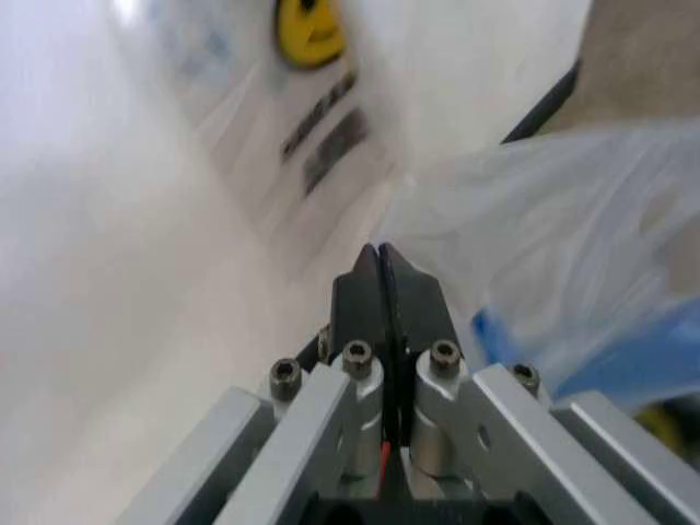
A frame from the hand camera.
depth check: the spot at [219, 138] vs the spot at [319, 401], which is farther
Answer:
the spot at [219, 138]
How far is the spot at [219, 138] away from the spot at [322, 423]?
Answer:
11.1 inches
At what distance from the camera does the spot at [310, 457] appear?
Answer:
2.5 inches
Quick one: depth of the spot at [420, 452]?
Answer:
3.8 inches
